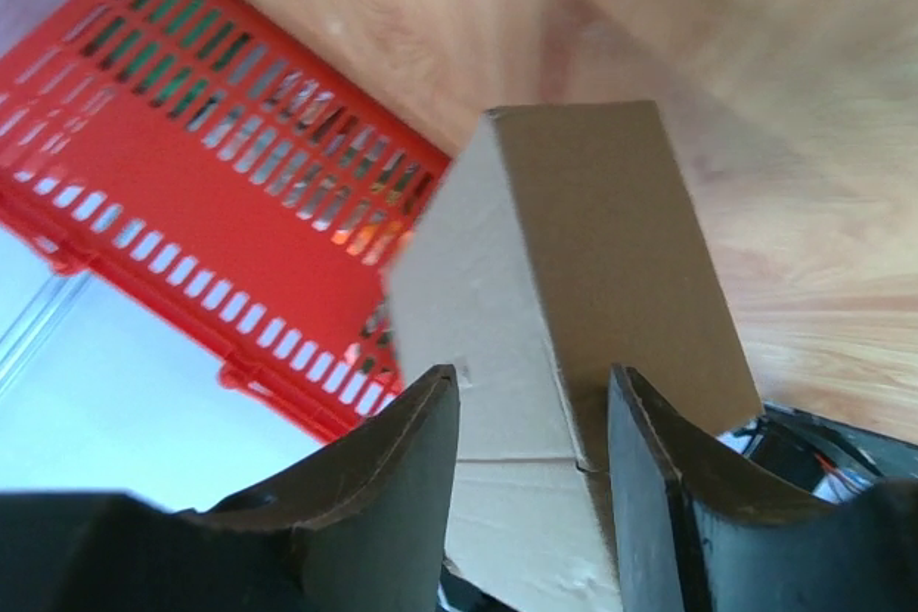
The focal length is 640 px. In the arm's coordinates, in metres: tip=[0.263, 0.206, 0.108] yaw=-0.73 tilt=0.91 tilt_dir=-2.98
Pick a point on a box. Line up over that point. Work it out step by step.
Box: at (552, 275)
Spot straight below the gripper: (549, 319)
Error right in the picture ≈ -0.006 m
Error up in the picture ≈ 0.000 m
Picture right, in the arm's axes = (cos(yaw), sin(yaw)) = (cos(-0.73), sin(-0.73)) = (0.745, -0.667)
Picture up, in the arm's axes = (-sin(yaw), cos(yaw)) = (0.667, 0.745)
Move = error right * picture right + error up * picture up = -0.006 * (0.745, -0.667) + 0.000 * (0.667, 0.745) = (-0.004, 0.004) m
New position = tip + move = (0.263, 0.206) + (-0.004, 0.004) = (0.259, 0.210) m
Length of the move = sqrt((-0.004)^2 + 0.004^2) = 0.006 m
Lined up before moving (within 0.02 m)? 0.006 < 0.02, so yes
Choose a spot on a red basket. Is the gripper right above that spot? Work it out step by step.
Red basket: at (195, 168)
Spot straight below the gripper: (549, 319)
Error right in the picture ≈ -0.277 m
Error up in the picture ≈ -0.326 m (as if seen from straight overhead; perspective puts the point's pixel above the landing spot)
Picture right, in the arm's axes = (cos(yaw), sin(yaw)) = (cos(-0.73), sin(-0.73)) = (0.745, -0.667)
Picture up, in the arm's axes = (-sin(yaw), cos(yaw)) = (0.667, 0.745)
Move = error right * picture right + error up * picture up = -0.277 * (0.745, -0.667) + (-0.326) * (0.667, 0.745) = (-0.424, -0.058) m
New position = tip + move = (0.263, 0.206) + (-0.424, -0.058) = (-0.161, 0.148) m
Length of the move = sqrt((-0.424)^2 + (-0.058)^2) = 0.428 m
Lined up (within 0.02 m)? 0.428 >= 0.02, so no
